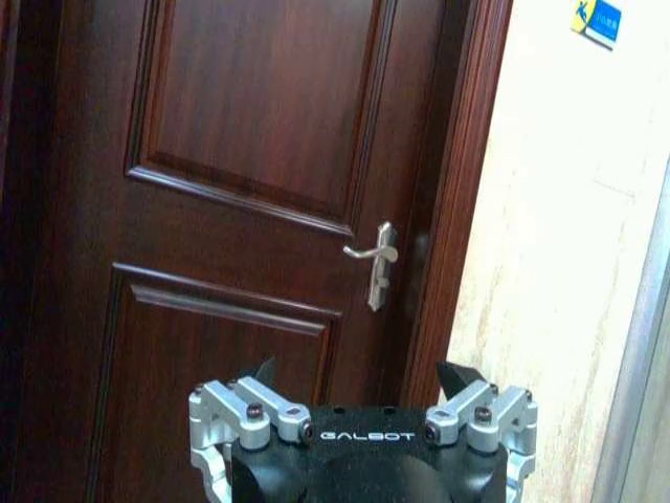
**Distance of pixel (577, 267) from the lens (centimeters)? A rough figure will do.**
77

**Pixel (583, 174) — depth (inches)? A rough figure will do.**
30

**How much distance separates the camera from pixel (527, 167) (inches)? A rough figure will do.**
28

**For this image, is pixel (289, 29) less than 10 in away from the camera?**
No.

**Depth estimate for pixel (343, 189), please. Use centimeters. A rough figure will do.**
72

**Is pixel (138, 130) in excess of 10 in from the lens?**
Yes.

